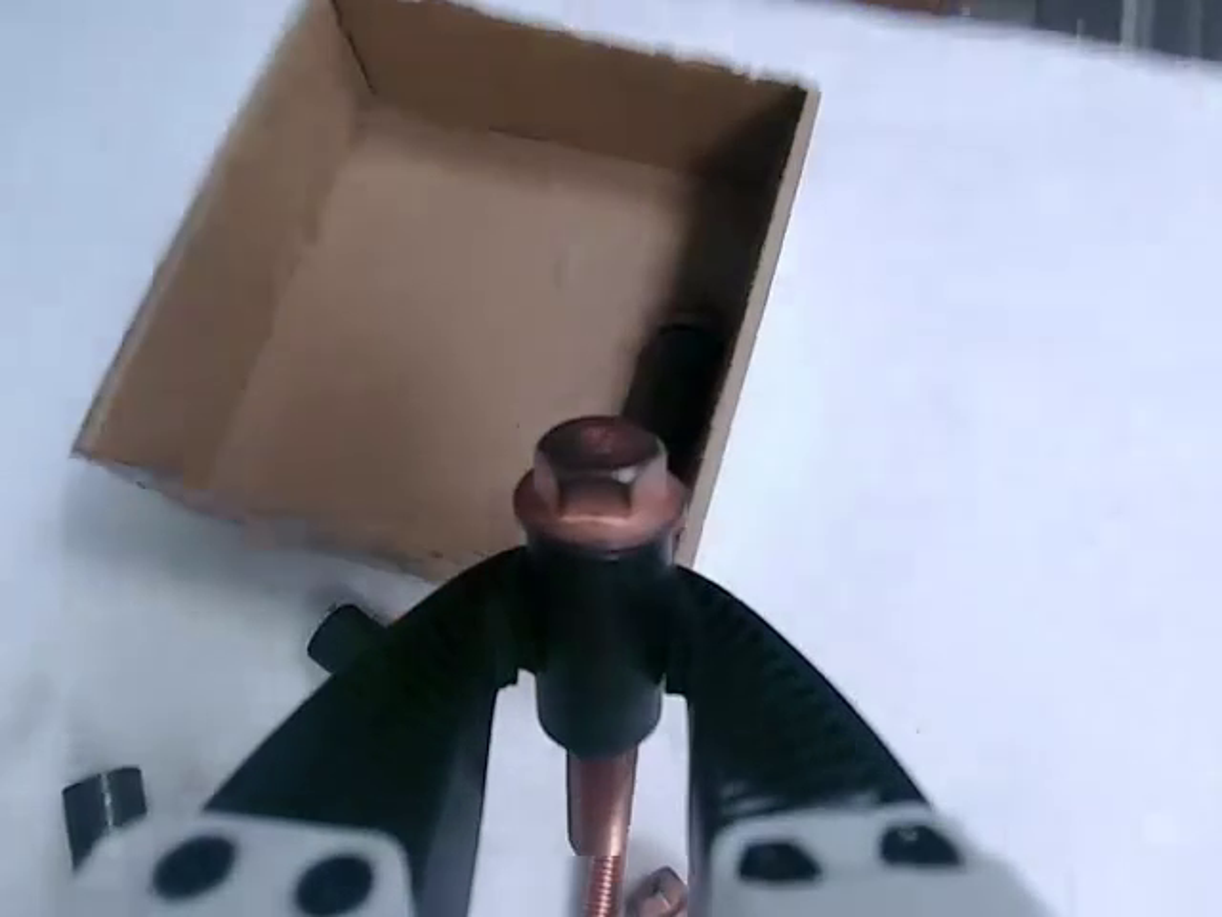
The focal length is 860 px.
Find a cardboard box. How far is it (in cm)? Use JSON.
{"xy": [461, 209], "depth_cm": 28.6}
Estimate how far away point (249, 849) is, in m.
0.075
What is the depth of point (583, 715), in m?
0.131
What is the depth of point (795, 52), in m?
0.310
